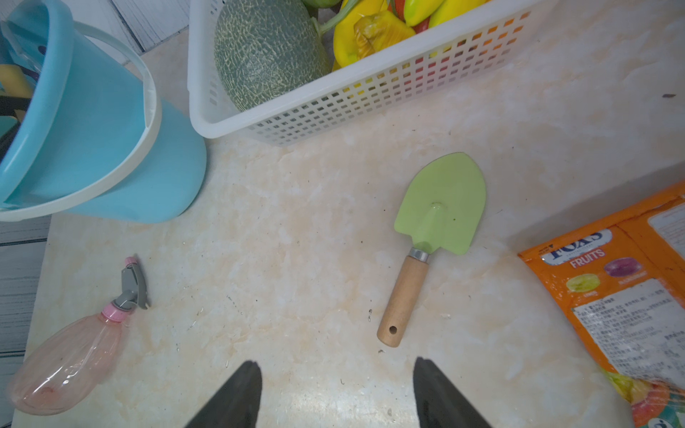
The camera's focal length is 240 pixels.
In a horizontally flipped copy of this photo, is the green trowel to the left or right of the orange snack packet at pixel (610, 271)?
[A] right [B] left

A

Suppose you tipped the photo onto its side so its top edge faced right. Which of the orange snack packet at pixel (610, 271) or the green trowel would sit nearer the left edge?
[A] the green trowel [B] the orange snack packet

B

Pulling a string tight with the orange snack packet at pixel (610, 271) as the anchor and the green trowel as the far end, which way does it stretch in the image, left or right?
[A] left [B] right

A

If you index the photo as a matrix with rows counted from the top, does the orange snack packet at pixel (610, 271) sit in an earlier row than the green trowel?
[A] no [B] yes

A

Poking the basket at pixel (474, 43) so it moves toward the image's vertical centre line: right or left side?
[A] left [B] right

B

